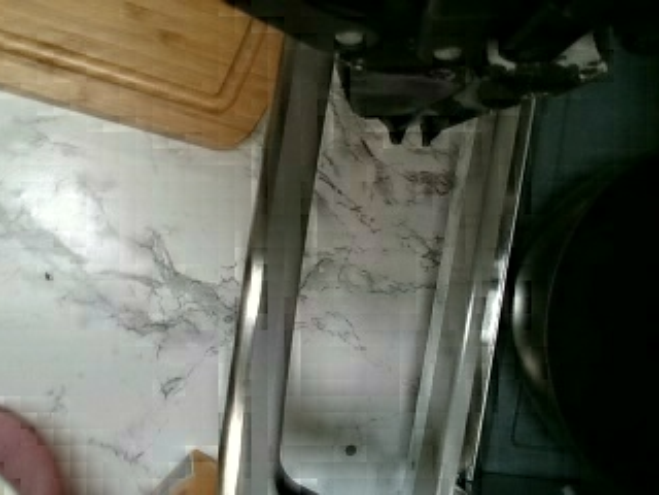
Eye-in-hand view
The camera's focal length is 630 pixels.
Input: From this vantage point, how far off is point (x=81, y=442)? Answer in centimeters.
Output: Approximately 31.7 centimetres
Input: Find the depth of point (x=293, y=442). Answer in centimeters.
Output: Approximately 34.5 centimetres
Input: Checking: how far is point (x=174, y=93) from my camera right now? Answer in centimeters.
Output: Approximately 30.5 centimetres
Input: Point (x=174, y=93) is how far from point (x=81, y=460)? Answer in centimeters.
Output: Approximately 18.9 centimetres
